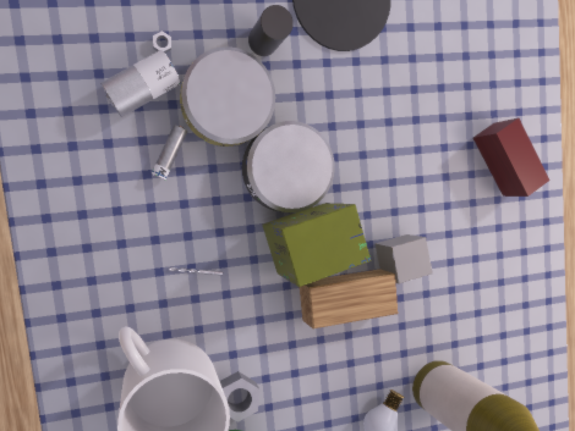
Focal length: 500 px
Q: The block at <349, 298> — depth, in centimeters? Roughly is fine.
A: 49 centimeters
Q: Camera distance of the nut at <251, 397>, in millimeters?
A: 485 millimeters
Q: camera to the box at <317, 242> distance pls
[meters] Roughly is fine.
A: 0.43 meters
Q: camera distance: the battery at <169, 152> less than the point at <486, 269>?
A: Yes
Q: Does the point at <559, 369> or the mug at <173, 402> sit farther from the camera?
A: The point at <559, 369>
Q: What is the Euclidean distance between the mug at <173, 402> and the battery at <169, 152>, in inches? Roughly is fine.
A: 10 inches
